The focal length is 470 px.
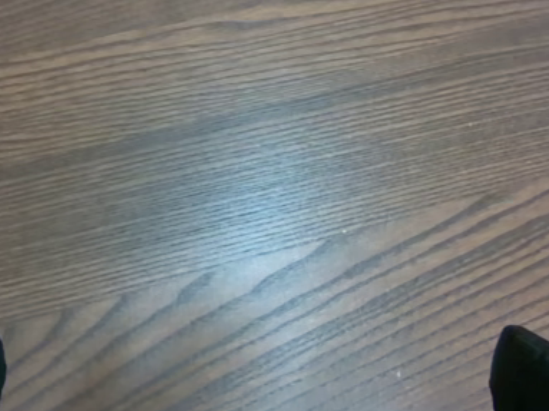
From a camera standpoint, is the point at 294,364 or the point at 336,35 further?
the point at 336,35

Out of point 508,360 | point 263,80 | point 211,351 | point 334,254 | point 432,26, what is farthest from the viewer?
point 432,26

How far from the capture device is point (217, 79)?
29.3 cm

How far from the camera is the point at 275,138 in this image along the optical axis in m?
0.288

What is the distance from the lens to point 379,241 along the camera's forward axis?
28.0cm

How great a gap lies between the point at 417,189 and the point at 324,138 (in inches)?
2.55

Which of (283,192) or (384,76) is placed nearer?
(283,192)

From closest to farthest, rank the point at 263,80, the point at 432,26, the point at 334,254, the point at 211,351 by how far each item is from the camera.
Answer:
the point at 211,351 → the point at 334,254 → the point at 263,80 → the point at 432,26

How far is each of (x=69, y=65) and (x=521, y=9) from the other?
311 millimetres

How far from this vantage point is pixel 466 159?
0.982ft

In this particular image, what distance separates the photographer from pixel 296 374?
257mm

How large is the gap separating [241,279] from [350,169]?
0.309 ft

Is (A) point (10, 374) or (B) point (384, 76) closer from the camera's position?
(A) point (10, 374)

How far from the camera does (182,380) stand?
24.9 cm

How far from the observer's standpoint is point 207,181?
276mm

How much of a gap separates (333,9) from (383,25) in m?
0.036

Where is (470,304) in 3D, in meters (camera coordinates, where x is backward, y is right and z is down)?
(-0.278, 0.112, 0.057)

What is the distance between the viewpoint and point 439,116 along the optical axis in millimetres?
304

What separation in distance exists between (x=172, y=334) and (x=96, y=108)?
14.4 centimetres

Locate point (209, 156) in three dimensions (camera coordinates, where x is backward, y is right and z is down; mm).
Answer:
(-280, -40, -30)

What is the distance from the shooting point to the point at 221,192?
275 millimetres

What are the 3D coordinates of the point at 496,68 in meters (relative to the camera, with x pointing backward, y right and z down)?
(-0.318, 0.148, -0.092)

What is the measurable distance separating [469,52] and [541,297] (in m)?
0.163
